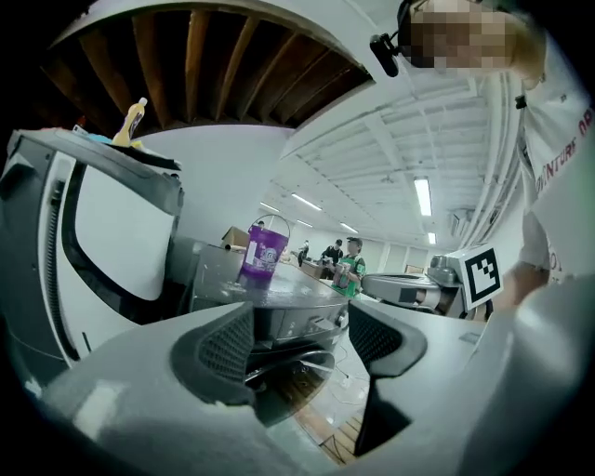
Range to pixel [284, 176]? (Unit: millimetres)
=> From the viewpoint of this photo, pixel [284, 176] is 3588 millimetres away.
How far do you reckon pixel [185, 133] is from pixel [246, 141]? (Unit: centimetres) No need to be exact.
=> The direct distance between pixel [185, 133] and pixel [246, 141] works out to 69 centimetres.
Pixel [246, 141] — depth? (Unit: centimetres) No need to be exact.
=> The z-distance from the camera to pixel [246, 141] is 143 centimetres.
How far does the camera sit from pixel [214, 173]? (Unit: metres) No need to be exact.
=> Pixel [214, 173] has a depth from the camera of 1.31 metres.
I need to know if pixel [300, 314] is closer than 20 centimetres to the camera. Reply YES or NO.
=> NO.
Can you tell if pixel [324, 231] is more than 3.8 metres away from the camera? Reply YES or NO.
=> YES.
